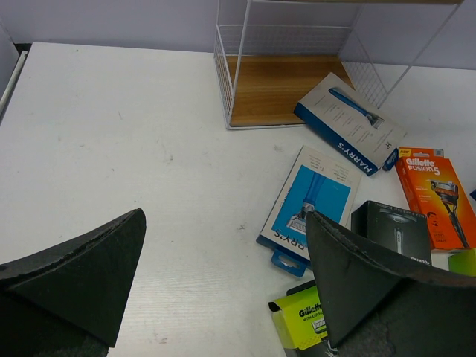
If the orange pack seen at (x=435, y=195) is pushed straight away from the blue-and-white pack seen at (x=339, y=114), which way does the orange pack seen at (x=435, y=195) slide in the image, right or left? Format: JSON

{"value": "right"}

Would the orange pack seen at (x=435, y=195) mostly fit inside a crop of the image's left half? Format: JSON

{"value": "no"}

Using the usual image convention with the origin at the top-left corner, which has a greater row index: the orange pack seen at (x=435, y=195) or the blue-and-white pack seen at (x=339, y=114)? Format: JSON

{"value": "the orange pack"}

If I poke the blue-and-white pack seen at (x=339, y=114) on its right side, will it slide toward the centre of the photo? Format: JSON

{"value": "yes"}

